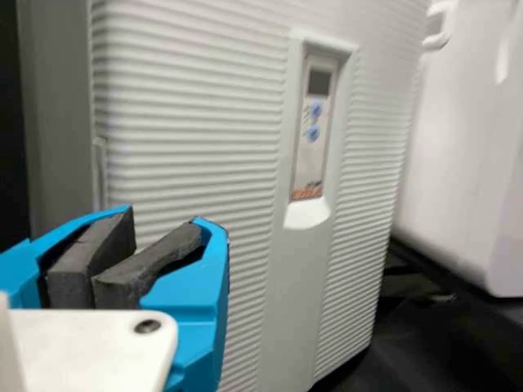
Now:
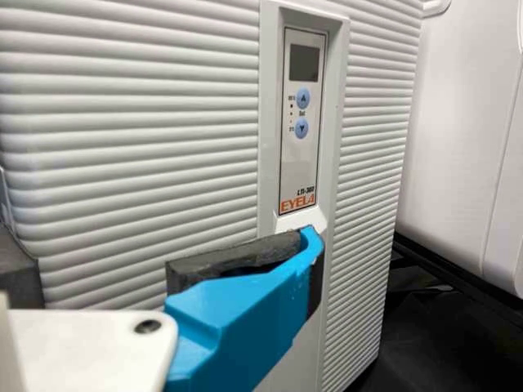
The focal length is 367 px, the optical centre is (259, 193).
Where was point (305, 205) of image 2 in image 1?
[312, 196]
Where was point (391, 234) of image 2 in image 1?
[386, 234]
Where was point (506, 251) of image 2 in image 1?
[481, 251]
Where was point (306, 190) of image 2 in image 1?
[314, 184]
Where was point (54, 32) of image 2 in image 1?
[148, 51]
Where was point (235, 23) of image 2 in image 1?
[269, 50]
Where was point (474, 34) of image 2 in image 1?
[464, 67]
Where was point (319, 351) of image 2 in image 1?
[316, 325]
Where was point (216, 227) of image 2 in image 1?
[242, 204]
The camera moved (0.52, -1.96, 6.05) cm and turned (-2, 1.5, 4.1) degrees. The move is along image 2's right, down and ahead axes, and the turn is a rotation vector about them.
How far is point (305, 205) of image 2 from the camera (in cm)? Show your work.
Match in image 1: (312, 196)
Lens distortion: small
Without the rotation = (312, 196) rotated by (2, -1.5, -4.1) degrees = (302, 180)
Shift in y = 180 − 205 = -25 px
Pixels from centre = 180 − 193 = -13 px
Depth = (focal length × move down − pixels from centre × move ahead) ÷ shift = (367 × (-1.96) − (-13) × 6.05) ÷ (-25) = (-719.32 − (-78.65)) ÷ (-25) = -640.67 ÷ (-25) = 25.6 cm
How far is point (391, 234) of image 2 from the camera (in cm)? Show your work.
Match in image 1: (386, 234)
Lens distortion: small
Without the rotation = (386, 234) rotated by (2, -1.5, -4.1) degrees = (377, 212)
Shift in y = 212 − 234 = -22 px
Pixels from centre = 212 − 193 = 19 px
Depth = (focal length × move down − pixels from centre × move ahead) ÷ shift = (367 × (-1.96) − 19 × 6.05) ÷ (-22) = (-719.32 − 114.95) ÷ (-22) = -834.27 ÷ (-22) = 37.9 cm
